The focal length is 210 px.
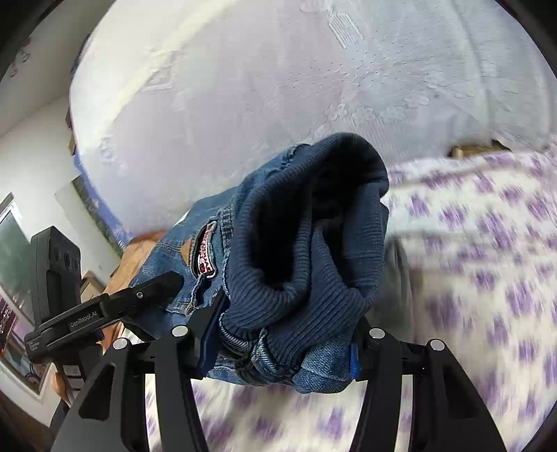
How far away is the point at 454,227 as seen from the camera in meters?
0.290

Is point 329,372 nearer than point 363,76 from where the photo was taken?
Yes

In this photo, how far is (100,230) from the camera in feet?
4.128

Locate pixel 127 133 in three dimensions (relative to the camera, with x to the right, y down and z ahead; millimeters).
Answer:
(-537, -368, 551)

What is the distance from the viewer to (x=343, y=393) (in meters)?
0.232

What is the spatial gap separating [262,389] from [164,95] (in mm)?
741

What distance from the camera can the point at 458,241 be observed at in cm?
28.2

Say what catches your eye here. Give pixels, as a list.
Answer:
- soft ribbed waistband (306, 250)

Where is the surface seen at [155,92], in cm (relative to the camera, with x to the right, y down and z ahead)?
(-36.5, -42.5, 44.2)

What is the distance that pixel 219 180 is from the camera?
2.093ft

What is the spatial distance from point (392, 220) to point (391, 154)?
0.143 metres

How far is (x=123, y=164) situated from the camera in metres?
0.656

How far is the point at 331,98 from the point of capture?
0.368 m

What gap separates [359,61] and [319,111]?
14.9 centimetres

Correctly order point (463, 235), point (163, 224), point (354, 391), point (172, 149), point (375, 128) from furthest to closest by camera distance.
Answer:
point (163, 224), point (172, 149), point (375, 128), point (463, 235), point (354, 391)

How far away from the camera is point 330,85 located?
0.348 metres

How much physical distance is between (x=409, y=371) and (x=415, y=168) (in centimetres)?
40.5

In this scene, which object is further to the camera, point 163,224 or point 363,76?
point 163,224
